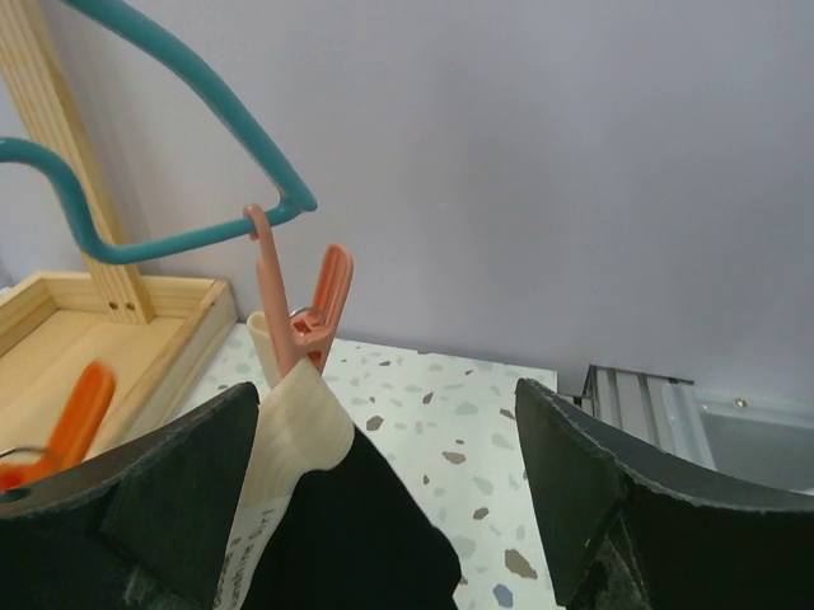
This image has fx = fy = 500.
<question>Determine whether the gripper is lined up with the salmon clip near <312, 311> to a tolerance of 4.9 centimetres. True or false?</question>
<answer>True.</answer>
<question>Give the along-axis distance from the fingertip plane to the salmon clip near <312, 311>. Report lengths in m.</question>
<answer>0.028</answer>
